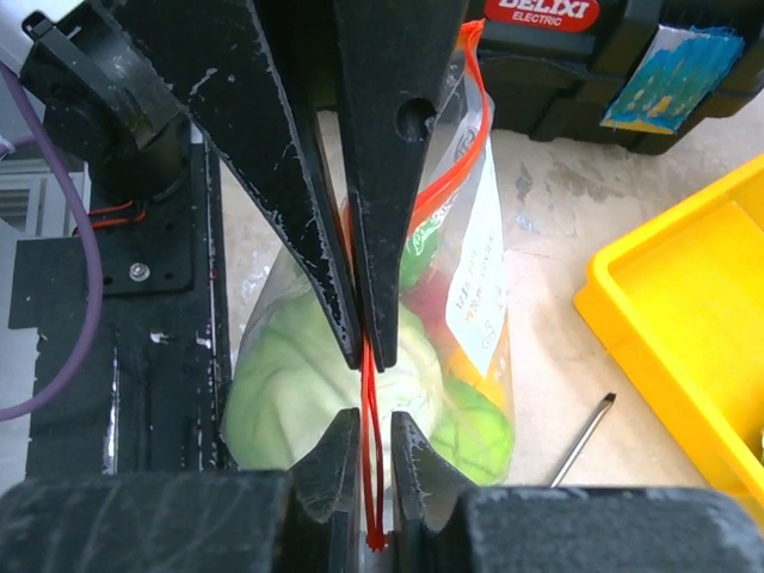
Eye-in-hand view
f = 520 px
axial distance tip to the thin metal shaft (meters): 0.144
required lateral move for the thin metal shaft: right
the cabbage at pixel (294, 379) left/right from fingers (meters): left: 0.032
